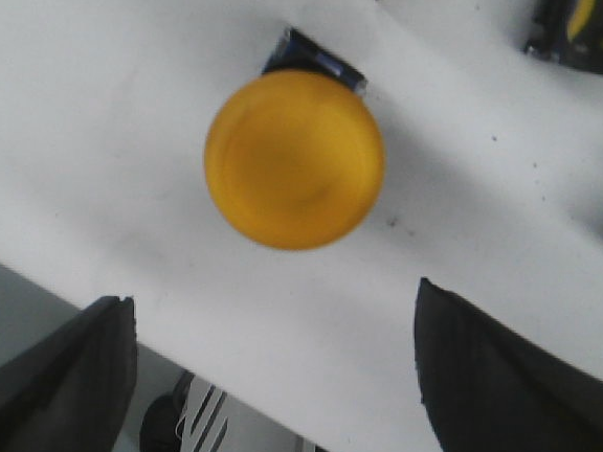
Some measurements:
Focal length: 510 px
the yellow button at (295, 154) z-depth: 10 centimeters
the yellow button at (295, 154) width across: 4 centimeters
